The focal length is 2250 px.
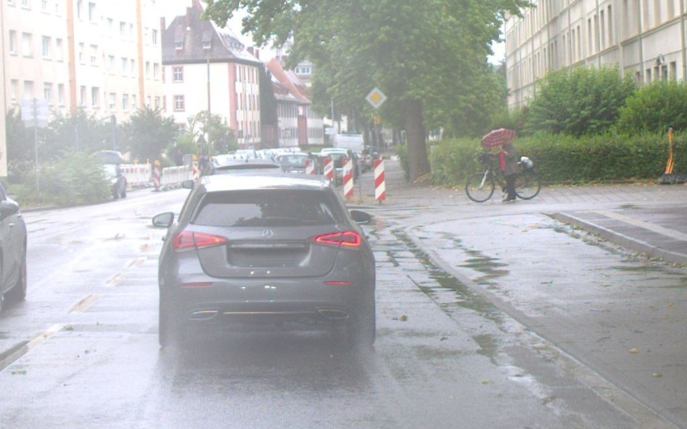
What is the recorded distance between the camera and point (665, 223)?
36.8 metres

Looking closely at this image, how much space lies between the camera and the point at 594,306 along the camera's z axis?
73.9ft

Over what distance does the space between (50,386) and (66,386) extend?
12cm

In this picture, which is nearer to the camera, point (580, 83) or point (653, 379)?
point (653, 379)

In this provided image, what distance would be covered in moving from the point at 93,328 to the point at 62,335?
0.70m

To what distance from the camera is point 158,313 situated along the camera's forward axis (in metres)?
17.4

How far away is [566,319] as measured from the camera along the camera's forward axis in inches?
821

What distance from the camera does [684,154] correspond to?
59.5 m

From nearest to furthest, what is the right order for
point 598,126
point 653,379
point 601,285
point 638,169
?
point 653,379 → point 601,285 → point 638,169 → point 598,126

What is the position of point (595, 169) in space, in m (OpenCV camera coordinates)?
(6.90, -1.23, 62.14)

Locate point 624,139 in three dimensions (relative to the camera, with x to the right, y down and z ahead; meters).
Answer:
(7.60, -2.01, 61.19)

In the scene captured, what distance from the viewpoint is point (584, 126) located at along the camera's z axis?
65.1 meters

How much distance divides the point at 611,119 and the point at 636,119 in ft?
3.01

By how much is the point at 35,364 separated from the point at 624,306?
24.8ft

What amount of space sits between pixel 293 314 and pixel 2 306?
5.65 metres

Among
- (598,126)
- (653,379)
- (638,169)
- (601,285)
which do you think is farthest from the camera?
(598,126)

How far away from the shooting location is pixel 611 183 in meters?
61.1

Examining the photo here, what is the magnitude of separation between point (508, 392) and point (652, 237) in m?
19.5

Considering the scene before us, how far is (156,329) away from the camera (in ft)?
57.3

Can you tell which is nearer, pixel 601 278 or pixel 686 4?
pixel 601 278

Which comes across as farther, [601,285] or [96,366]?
[601,285]

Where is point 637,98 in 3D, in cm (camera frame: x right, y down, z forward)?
(840, -330, 6477)

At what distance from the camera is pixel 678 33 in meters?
75.4
